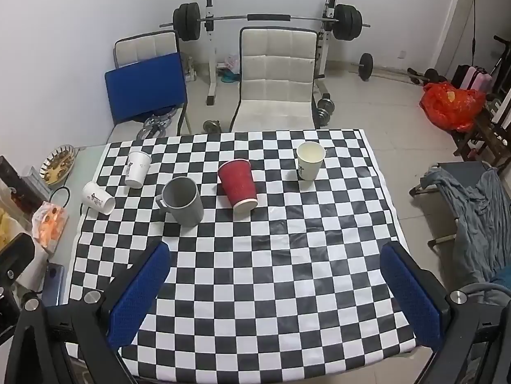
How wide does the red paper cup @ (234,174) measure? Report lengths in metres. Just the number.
0.075

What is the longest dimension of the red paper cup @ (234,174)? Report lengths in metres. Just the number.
0.131

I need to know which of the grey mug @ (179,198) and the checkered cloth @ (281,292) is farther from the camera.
grey mug

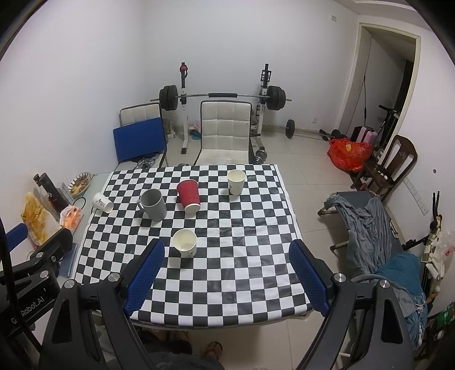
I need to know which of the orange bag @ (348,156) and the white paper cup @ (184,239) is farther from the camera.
orange bag

